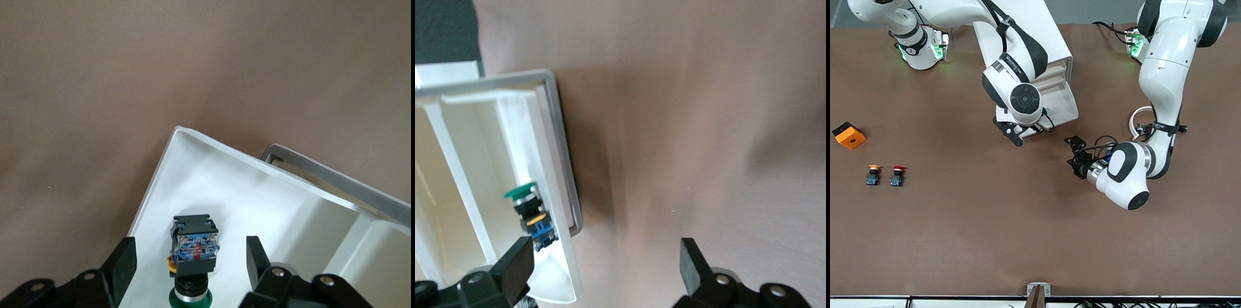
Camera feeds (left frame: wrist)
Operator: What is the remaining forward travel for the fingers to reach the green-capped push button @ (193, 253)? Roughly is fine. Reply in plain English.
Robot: The fingertips would draw level with the green-capped push button @ (193, 253) after a forward move of 0.03 m.
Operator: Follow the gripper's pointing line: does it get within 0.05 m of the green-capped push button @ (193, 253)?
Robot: Yes
